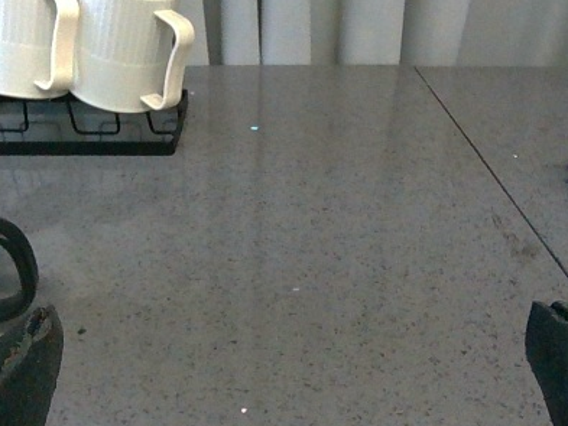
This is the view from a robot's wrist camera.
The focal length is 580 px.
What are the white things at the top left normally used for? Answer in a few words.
Holding drinks

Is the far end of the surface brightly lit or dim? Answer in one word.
Dim

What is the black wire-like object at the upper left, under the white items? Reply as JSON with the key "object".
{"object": "rack"}

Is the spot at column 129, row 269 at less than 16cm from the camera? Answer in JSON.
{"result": false}

